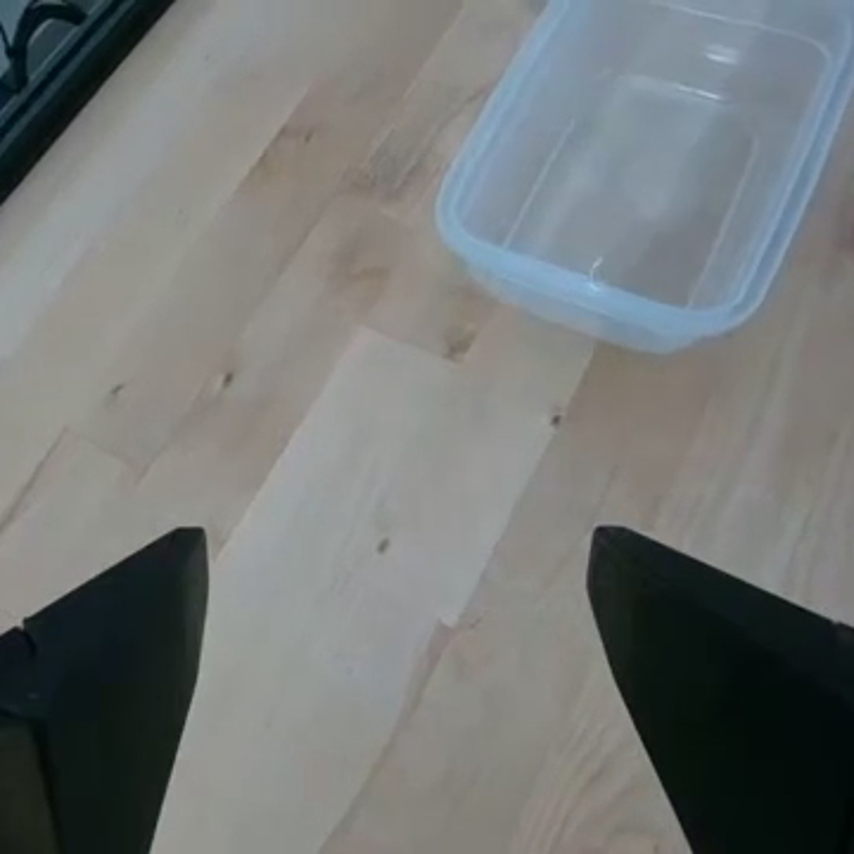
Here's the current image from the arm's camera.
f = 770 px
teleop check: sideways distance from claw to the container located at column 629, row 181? 4.8 in right
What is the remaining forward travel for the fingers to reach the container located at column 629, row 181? 10.5 in
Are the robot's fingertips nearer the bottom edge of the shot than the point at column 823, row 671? no
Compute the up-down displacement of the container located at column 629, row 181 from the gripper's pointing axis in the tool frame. 1.8 in up
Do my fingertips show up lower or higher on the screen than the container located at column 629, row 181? lower
